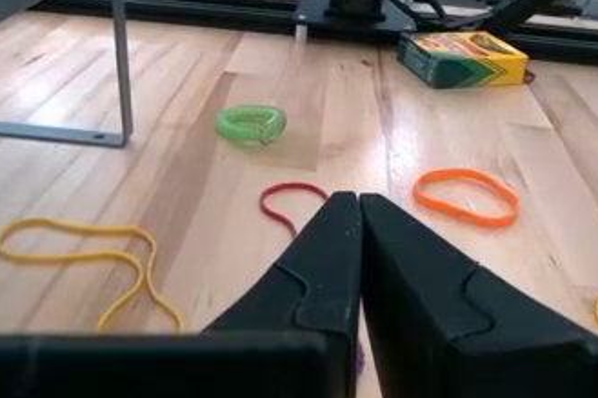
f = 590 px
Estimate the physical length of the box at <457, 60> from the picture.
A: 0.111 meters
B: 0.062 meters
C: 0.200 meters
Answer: A
